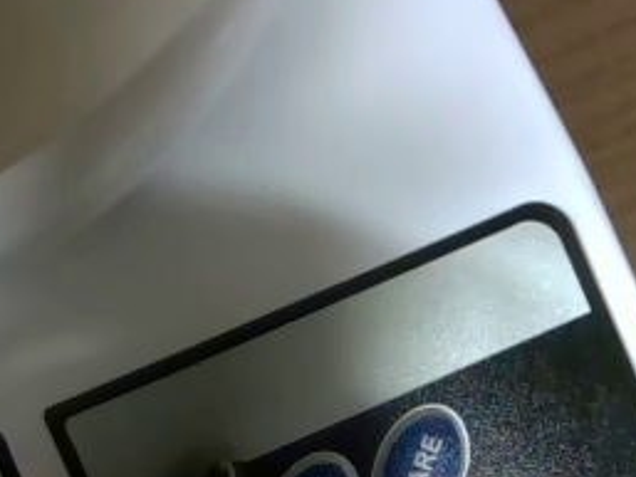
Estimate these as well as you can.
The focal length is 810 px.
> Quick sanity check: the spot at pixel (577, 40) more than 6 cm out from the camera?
Yep
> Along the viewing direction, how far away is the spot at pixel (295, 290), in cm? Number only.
9.9
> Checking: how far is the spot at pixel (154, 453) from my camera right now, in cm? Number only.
9.4
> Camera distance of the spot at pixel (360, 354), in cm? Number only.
9.9
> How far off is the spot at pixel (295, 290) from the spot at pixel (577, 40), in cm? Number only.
6.3
